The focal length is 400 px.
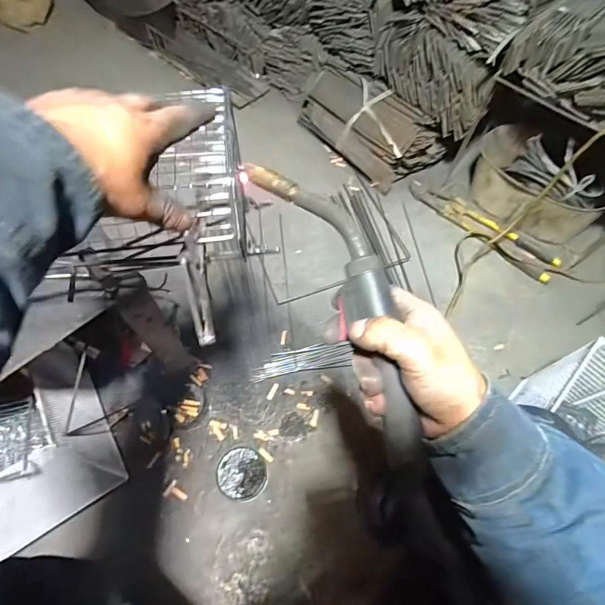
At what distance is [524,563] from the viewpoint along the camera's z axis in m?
0.272

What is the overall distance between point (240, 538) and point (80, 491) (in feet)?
0.951

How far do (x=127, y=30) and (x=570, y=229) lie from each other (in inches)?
60.02

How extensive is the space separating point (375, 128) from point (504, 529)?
0.937 m

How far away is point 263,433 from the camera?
81.3 cm

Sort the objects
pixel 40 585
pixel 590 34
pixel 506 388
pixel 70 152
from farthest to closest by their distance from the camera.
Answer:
pixel 506 388 → pixel 590 34 → pixel 40 585 → pixel 70 152

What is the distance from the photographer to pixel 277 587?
0.703m

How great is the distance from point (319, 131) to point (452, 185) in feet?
1.328

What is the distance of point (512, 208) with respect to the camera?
999 millimetres

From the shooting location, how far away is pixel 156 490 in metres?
0.769

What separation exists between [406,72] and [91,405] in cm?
101.6

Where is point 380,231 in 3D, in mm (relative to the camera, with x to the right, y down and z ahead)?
(203, -185, 1047)

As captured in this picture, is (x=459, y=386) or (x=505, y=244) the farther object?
(x=505, y=244)

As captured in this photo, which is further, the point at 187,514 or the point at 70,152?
the point at 187,514

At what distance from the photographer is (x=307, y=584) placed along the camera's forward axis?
70.3cm

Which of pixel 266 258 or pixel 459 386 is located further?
pixel 266 258

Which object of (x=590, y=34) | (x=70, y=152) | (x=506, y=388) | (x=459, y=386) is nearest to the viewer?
(x=70, y=152)

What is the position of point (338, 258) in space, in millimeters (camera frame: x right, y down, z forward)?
(88, -109, 985)

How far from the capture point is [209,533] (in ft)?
2.422

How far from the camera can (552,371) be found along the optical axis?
0.744 m

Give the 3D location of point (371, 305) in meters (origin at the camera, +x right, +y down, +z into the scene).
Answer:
(0.051, 0.002, 0.294)

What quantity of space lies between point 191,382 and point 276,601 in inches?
16.75

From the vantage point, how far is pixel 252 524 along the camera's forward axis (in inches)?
29.34
